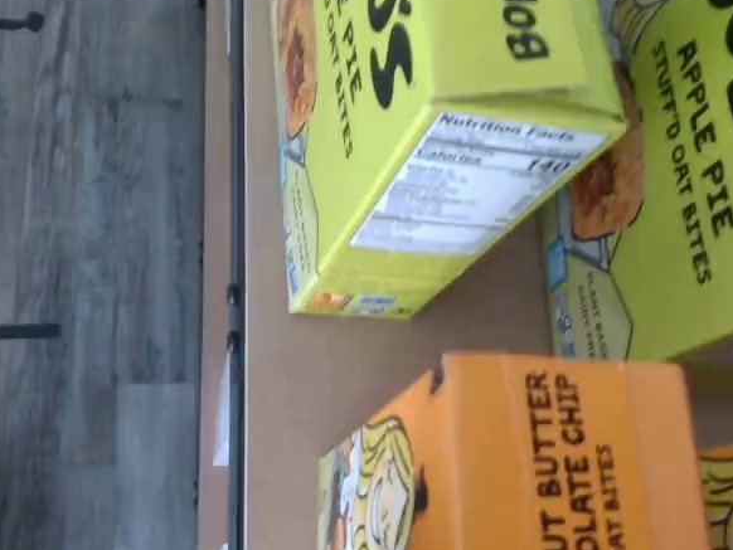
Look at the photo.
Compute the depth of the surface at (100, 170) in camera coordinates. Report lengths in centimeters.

107.3 cm

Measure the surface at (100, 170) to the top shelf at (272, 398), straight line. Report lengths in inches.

34.7 in

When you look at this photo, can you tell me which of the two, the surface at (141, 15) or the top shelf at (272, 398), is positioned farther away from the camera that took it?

the surface at (141, 15)

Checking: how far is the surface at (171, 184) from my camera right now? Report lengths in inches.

43.0 in

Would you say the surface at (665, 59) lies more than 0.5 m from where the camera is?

no

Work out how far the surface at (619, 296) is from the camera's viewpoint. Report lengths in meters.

0.270 m

